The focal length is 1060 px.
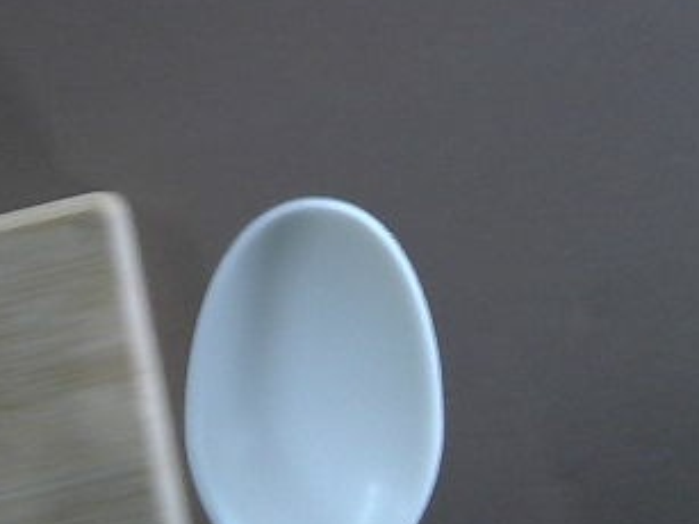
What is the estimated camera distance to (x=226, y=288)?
0.172m

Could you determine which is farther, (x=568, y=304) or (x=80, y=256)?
(x=568, y=304)

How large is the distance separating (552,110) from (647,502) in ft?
0.281

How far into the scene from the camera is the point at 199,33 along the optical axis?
0.679ft

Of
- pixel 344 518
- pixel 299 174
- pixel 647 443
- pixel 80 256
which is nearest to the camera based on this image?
pixel 344 518

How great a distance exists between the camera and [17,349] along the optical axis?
191 mm

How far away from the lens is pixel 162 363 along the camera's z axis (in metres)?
0.210

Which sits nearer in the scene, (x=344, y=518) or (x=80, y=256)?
(x=344, y=518)

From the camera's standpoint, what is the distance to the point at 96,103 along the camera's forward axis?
0.670 ft

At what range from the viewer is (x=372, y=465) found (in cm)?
16.7

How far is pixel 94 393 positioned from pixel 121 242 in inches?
1.12

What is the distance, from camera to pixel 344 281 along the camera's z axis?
17.6 cm

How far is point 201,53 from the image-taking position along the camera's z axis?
8.17 inches

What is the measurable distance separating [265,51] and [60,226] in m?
0.055

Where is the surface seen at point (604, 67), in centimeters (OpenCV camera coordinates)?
(5.3, -4.1, 22.5)

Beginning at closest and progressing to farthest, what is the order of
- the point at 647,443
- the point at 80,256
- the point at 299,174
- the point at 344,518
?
the point at 344,518
the point at 80,256
the point at 299,174
the point at 647,443

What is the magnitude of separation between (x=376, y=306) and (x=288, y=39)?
2.54 inches

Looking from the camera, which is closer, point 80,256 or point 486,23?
point 80,256

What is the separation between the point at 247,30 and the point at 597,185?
8.0 centimetres

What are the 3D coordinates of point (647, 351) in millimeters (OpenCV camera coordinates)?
(62, 19, 234)

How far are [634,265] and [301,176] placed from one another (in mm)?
73

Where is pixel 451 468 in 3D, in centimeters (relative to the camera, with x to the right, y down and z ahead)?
(2.1, 4.2, 22.7)

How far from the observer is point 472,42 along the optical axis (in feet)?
0.717
